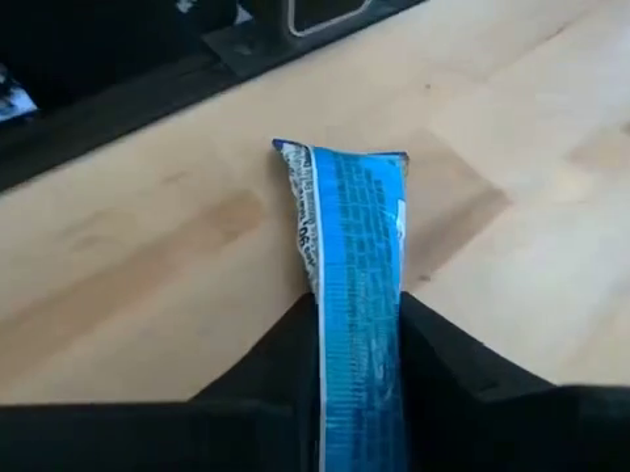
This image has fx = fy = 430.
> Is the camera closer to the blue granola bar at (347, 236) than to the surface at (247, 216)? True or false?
true
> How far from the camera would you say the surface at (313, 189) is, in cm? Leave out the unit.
11
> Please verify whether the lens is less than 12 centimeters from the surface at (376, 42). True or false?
false
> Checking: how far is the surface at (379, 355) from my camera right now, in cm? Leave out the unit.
9
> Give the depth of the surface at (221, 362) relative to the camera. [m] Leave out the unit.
0.11
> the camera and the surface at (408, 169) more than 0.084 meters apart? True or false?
true
